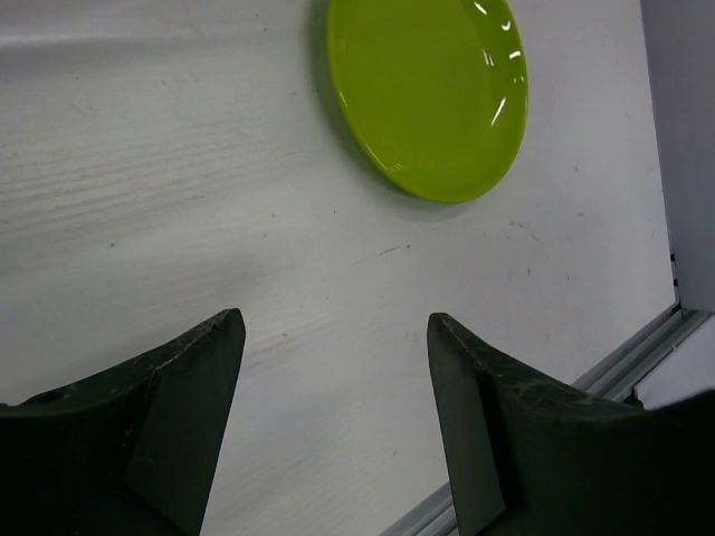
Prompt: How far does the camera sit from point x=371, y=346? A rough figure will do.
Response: approximately 25 cm

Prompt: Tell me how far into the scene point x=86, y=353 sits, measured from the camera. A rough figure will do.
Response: approximately 17 cm

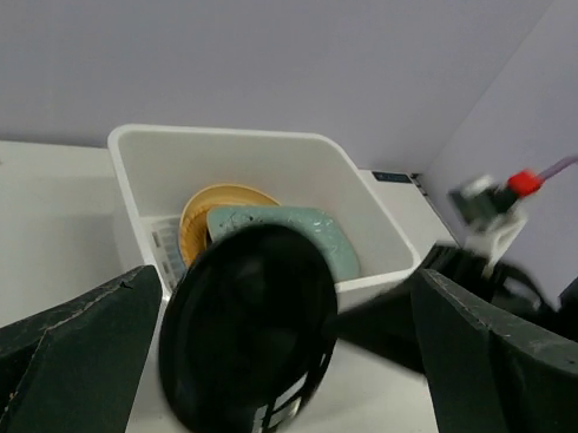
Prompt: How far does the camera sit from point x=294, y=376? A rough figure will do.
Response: approximately 32 cm

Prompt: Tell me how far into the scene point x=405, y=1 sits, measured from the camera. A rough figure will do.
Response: approximately 75 cm

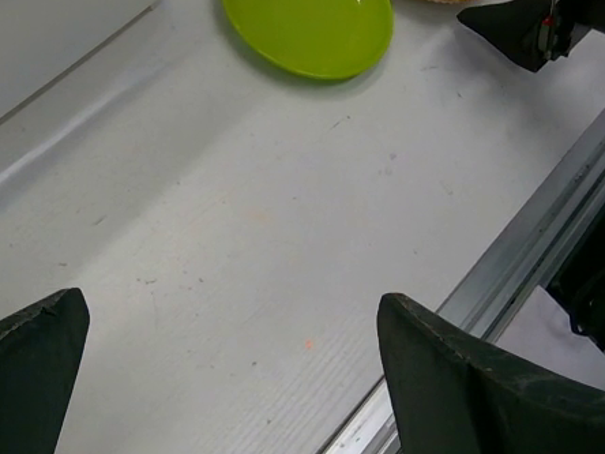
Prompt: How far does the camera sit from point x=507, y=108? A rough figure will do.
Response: approximately 51 cm

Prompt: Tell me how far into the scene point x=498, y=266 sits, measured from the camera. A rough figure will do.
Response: approximately 45 cm

